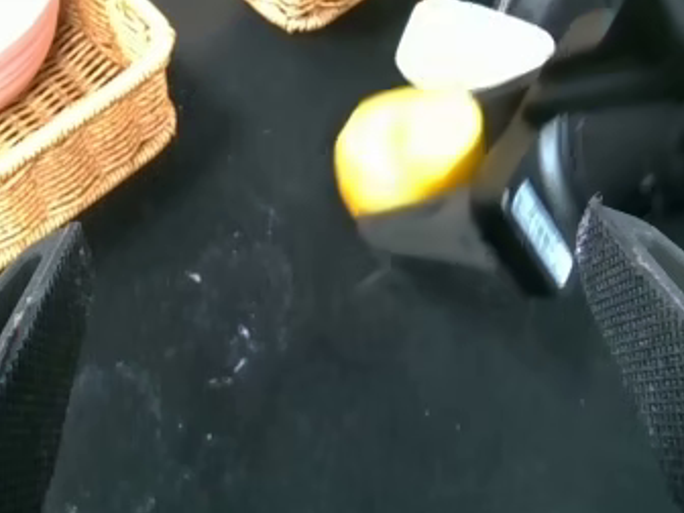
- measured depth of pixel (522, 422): 31.4 cm
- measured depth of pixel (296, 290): 32.4 cm
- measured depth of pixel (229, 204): 33.8 cm
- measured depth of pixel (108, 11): 31.5 cm
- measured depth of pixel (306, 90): 37.9 cm
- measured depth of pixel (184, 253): 32.2 cm
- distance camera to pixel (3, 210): 27.5 cm
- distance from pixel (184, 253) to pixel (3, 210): 8.6 cm
